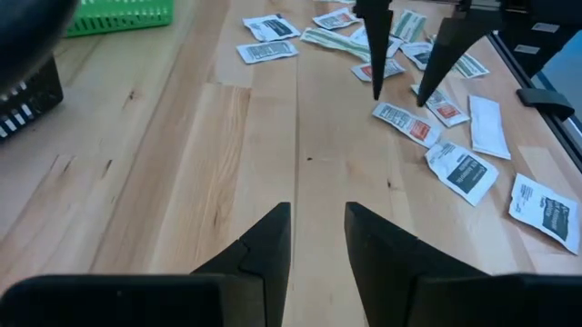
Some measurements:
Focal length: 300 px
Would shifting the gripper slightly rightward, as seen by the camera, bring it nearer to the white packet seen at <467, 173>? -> Yes.
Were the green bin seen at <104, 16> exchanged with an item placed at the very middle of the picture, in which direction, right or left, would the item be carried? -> Left.
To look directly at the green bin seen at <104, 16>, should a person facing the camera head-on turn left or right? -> Right.
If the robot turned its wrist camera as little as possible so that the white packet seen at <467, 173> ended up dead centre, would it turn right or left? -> Right.
